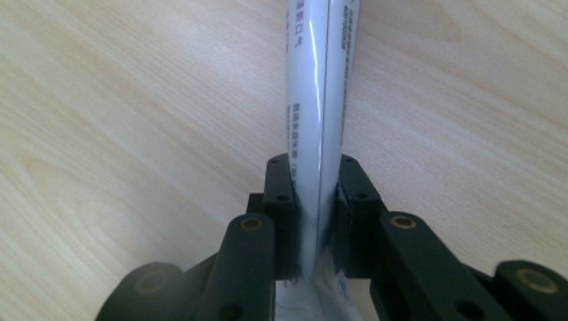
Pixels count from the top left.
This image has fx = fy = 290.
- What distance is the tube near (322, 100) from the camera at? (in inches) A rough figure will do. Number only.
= 3
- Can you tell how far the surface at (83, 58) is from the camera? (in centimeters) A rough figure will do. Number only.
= 15
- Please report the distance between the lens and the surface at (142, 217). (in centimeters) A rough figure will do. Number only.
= 14
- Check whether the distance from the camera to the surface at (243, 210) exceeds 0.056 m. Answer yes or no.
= yes
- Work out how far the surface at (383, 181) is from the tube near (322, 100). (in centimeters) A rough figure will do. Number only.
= 7
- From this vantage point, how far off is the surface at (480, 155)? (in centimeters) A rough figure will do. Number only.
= 13
